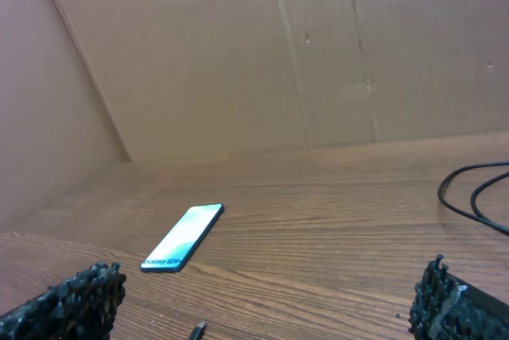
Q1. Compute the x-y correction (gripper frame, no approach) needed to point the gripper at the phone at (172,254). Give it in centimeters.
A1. Left by 15.2 cm, down by 23.4 cm.

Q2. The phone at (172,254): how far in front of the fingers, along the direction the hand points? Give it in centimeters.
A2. 28.7 cm.

